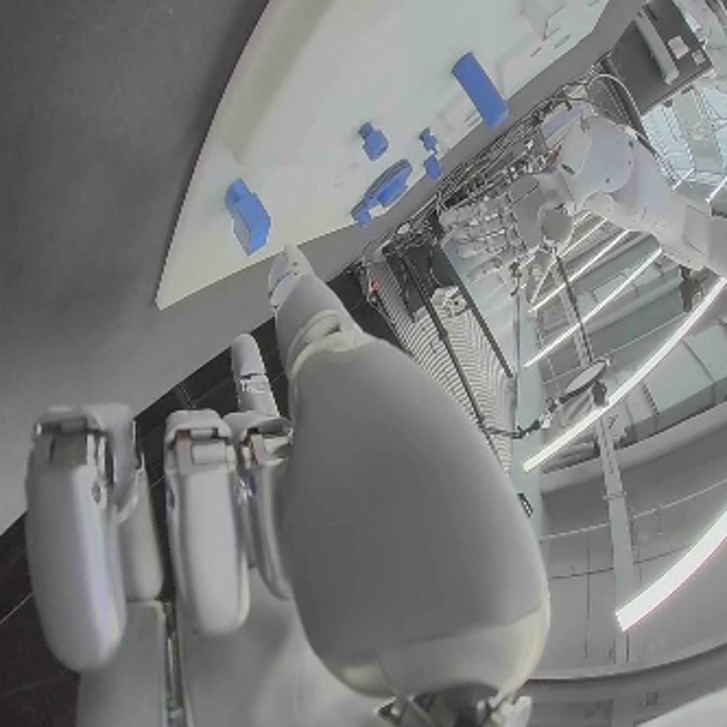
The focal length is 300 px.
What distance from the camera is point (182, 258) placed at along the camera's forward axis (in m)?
0.146

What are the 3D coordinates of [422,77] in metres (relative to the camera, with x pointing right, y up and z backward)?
(0.035, 0.124, -0.132)

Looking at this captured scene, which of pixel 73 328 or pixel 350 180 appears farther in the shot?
pixel 350 180

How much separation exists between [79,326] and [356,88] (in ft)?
0.557

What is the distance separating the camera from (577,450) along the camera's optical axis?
304.6cm

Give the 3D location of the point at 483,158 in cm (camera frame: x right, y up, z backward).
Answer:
(29.6, 39.4, -62.1)

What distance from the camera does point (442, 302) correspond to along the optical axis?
1.745m

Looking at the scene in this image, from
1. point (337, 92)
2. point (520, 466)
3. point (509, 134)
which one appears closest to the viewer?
point (337, 92)

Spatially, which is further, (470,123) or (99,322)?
(470,123)

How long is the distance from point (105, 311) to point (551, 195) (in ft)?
1.544

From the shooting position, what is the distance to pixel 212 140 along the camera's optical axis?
96 millimetres

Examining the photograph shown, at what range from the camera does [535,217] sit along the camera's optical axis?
0.343 metres

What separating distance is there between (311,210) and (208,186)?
0.132 metres

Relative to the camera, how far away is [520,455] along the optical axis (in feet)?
9.087

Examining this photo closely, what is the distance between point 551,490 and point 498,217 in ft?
11.896

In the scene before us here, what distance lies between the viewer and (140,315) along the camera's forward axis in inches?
6.33

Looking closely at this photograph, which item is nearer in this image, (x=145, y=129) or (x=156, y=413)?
(x=145, y=129)

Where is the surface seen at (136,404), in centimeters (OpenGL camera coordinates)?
(-28.1, -3.9, -29.3)

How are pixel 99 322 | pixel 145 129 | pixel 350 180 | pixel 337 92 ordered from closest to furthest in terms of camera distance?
pixel 145 129 → pixel 337 92 → pixel 99 322 → pixel 350 180

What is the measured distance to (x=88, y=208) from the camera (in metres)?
0.071

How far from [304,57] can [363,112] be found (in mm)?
61

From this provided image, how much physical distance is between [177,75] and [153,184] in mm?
42

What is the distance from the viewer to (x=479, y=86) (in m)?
0.140
